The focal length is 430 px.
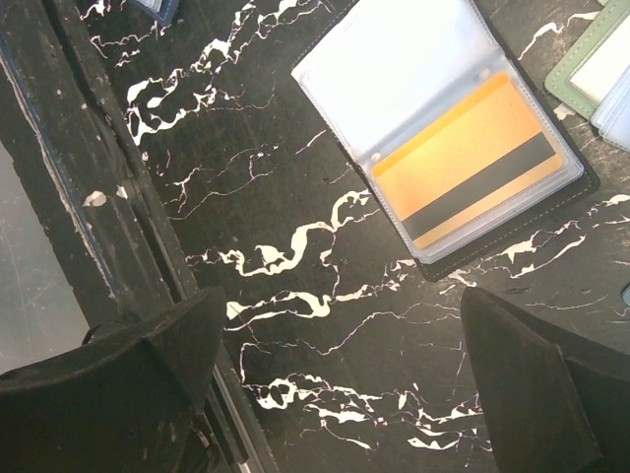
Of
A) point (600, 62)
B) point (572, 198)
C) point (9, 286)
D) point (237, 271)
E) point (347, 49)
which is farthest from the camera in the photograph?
point (9, 286)

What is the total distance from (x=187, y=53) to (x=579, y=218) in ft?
0.87

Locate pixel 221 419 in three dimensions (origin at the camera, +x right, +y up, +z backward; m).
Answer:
(-0.081, -0.161, -0.381)

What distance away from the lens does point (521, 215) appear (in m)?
0.21

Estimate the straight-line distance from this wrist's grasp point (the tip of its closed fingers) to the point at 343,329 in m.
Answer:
0.15

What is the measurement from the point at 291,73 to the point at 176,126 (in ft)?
0.34

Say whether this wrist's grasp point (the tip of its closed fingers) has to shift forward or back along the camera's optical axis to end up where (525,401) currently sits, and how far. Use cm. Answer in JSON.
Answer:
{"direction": "back", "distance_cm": 5.6}

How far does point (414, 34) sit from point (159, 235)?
248 millimetres

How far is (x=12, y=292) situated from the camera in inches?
18.79

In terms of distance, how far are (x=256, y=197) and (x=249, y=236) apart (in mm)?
30

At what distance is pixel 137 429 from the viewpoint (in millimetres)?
89

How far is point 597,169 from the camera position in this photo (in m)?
0.20

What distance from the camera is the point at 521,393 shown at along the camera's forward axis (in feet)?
0.31

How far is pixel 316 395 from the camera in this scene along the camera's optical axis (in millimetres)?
321

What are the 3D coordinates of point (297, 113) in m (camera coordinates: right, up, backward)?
(-0.010, 0.077, -0.270)

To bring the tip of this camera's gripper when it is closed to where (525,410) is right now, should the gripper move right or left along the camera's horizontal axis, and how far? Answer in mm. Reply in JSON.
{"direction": "right", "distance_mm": 38}

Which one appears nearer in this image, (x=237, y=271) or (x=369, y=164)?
(x=369, y=164)

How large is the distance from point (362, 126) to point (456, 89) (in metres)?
0.06

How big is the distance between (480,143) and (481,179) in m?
0.02

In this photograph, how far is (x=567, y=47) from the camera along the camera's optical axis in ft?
0.64

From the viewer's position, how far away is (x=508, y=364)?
0.10 m

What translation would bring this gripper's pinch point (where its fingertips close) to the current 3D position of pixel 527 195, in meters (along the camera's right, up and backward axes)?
(0.096, 0.041, -0.057)

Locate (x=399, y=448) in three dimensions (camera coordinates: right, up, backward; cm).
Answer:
(6.0, -15.2, -29.9)

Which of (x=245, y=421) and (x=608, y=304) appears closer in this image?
(x=608, y=304)

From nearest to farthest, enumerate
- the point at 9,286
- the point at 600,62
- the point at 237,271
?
the point at 600,62 → the point at 237,271 → the point at 9,286

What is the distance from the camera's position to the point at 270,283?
31.4cm

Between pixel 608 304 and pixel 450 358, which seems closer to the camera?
pixel 608 304
